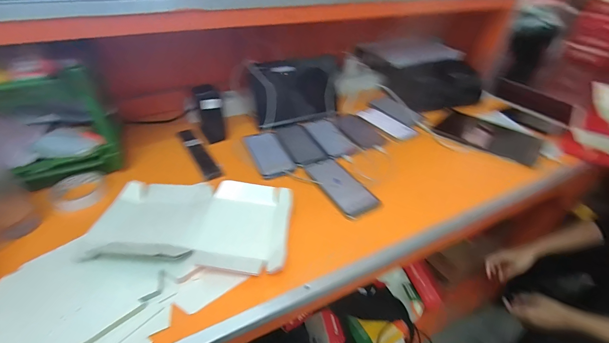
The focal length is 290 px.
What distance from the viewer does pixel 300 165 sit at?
2.088ft

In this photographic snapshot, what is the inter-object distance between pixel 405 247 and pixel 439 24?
939mm

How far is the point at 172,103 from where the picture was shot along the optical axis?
0.800 metres

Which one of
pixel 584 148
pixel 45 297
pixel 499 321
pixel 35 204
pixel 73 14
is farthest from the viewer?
pixel 499 321

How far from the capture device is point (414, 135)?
75.4cm

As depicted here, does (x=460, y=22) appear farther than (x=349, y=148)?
Yes

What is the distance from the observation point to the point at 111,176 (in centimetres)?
58.1

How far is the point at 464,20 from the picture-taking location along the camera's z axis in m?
1.034

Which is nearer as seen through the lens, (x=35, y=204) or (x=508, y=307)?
(x=35, y=204)

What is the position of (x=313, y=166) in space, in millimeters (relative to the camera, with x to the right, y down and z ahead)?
(19, -10, 631)

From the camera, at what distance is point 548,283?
1203 millimetres

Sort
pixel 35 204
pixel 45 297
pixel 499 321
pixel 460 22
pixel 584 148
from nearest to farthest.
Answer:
pixel 45 297
pixel 35 204
pixel 584 148
pixel 460 22
pixel 499 321

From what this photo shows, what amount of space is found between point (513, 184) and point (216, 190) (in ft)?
1.996

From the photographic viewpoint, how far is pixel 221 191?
528 mm

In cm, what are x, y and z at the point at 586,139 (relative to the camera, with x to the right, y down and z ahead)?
(66.0, -7.4, 67.6)

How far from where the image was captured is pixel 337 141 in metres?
0.698

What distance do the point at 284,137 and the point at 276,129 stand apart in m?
0.039

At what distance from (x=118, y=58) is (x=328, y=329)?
84.8 cm

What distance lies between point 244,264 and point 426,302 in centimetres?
84.1

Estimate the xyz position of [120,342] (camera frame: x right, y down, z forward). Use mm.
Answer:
(-223, 207, 351)

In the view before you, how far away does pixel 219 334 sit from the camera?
0.361 meters

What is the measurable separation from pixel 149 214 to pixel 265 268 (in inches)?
9.91

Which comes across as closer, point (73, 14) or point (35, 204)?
point (73, 14)
